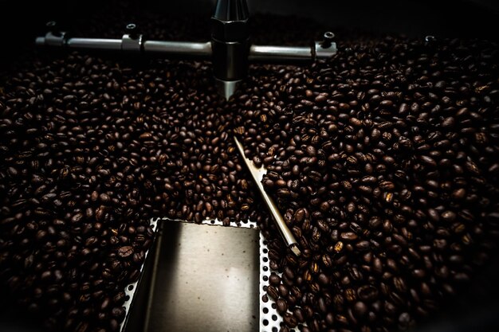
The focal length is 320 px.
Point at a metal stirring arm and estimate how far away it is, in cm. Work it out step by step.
Position in the image: (269, 201)
Edge pixels: (235, 138), (297, 254)
Size in the image = √((297 - 235)² + (254 - 138)²) = 132 px
True size ≈ 12.0 cm
Depth = focal length · true size / size in the image = 320 · 12.0 / 132 = 29.1 cm
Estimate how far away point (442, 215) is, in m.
0.237
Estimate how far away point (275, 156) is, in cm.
31.6
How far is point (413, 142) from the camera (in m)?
0.266
